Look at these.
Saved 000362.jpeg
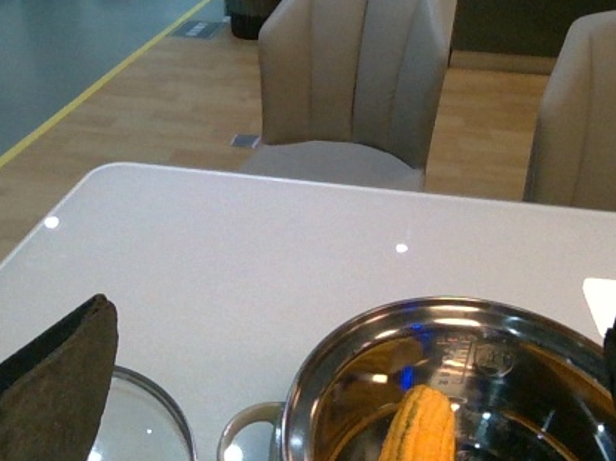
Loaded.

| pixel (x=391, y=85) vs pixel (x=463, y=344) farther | pixel (x=391, y=85) |
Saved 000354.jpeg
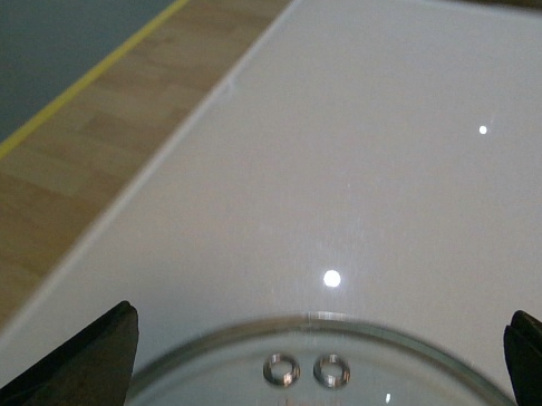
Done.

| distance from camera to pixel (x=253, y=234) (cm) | 27 |
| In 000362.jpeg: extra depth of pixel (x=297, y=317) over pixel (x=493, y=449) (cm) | 20 |
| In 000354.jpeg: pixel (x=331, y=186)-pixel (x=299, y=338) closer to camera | pixel (x=299, y=338) |
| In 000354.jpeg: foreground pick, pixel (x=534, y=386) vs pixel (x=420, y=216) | pixel (x=534, y=386) |
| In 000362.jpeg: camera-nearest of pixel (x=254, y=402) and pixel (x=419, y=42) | pixel (x=254, y=402) |
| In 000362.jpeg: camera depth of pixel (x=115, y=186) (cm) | 85 |
